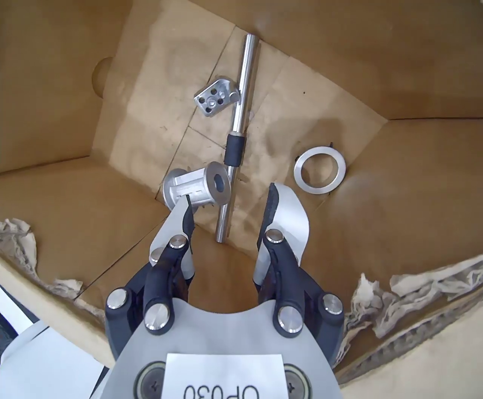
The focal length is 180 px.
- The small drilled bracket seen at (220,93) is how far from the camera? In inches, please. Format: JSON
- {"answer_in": 7.0}
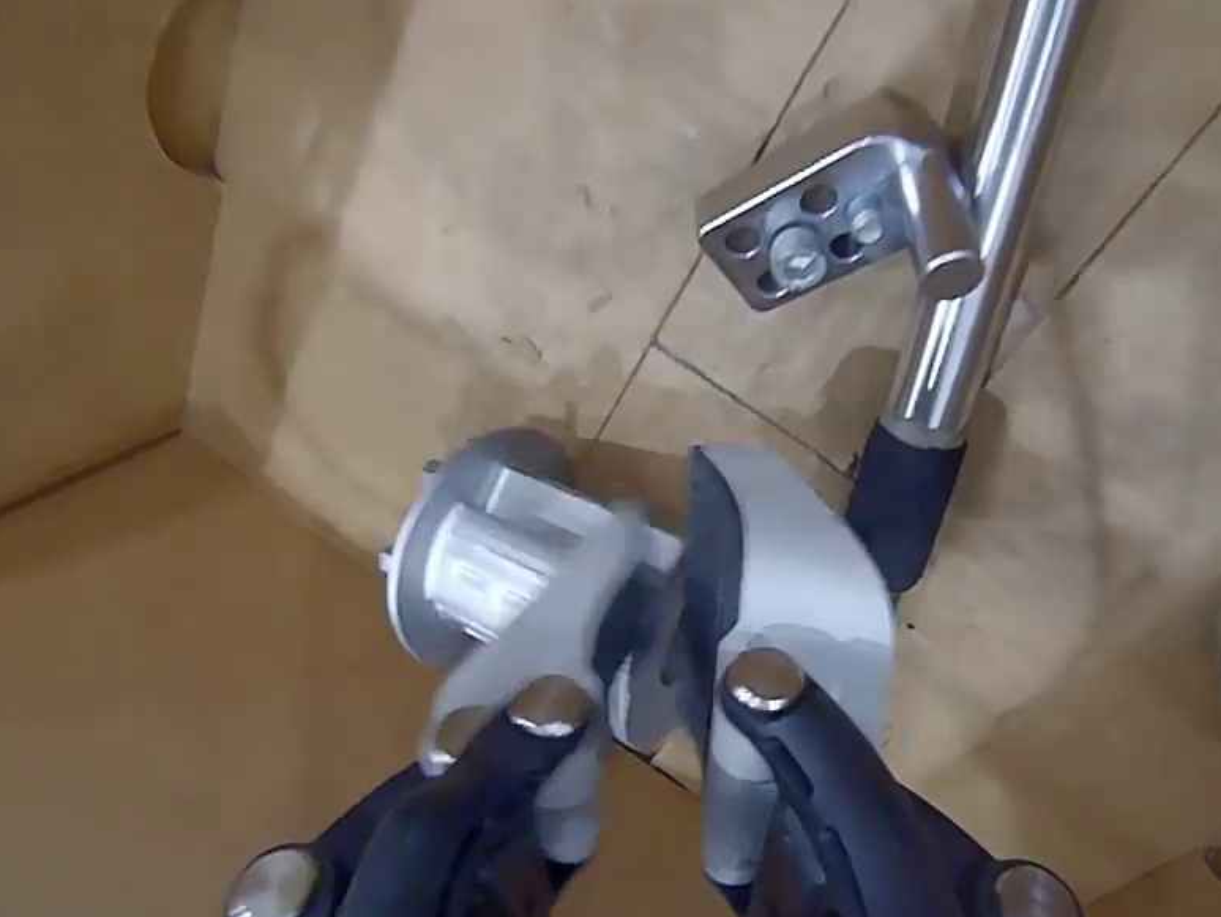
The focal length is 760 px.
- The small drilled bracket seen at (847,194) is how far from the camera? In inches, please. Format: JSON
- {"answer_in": 4.9}
